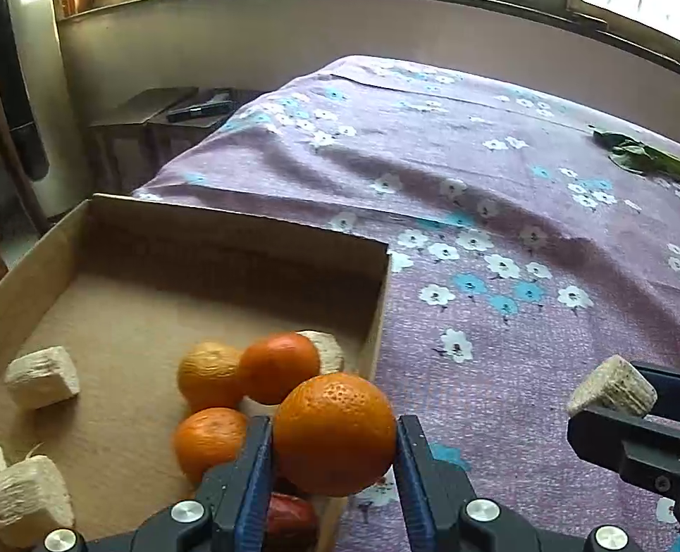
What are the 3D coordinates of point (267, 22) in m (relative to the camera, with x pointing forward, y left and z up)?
(1.263, 0.238, 0.856)

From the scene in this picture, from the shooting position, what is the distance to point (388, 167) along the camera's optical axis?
14.47 inches

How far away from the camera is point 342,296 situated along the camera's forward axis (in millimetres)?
247

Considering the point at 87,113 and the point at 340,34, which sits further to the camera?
the point at 87,113

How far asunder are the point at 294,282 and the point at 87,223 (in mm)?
148

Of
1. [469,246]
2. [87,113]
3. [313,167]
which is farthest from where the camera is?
[87,113]

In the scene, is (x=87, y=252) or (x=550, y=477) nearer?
(x=550, y=477)

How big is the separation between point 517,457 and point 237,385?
135 millimetres

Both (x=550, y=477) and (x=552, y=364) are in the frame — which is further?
(x=552, y=364)

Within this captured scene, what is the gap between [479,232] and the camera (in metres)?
0.314

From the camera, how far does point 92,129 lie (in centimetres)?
131.6

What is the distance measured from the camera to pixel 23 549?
0.120 m

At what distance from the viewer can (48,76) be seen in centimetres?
132.9

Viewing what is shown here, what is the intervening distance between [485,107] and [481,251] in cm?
34.0

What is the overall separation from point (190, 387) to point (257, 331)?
60 mm

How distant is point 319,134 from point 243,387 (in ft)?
1.092

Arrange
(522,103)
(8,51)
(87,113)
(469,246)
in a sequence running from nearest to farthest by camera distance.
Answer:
(469,246) < (522,103) < (8,51) < (87,113)

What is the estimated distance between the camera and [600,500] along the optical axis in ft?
0.527

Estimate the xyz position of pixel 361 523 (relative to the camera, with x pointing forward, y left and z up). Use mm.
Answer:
(160, -9, -103)

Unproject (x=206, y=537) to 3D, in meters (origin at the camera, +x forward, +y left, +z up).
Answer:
(0.071, 0.026, -0.051)

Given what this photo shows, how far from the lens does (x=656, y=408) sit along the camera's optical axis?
4.81 inches

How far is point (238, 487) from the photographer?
3.28 inches

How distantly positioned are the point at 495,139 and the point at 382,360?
0.344m
